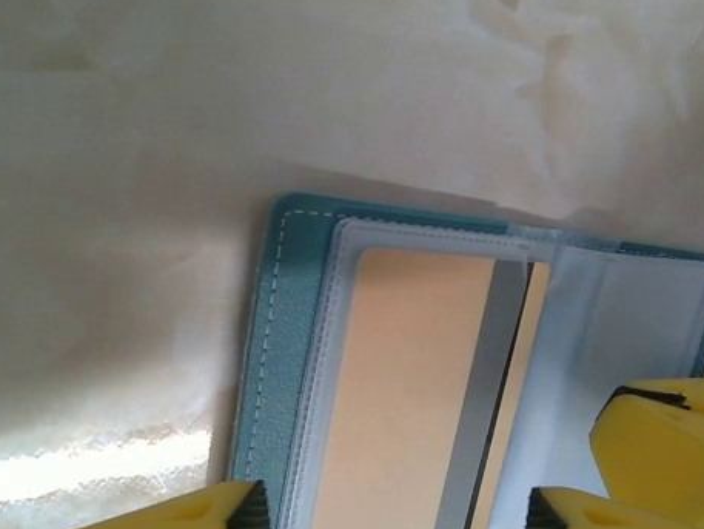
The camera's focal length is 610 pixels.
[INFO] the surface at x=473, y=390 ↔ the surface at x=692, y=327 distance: 3 inches
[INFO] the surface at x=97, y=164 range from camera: 4 inches
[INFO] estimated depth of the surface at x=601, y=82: 6 inches
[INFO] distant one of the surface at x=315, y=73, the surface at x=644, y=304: the surface at x=644, y=304
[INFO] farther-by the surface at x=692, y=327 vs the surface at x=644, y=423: 2 inches
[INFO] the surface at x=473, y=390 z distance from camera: 6 inches
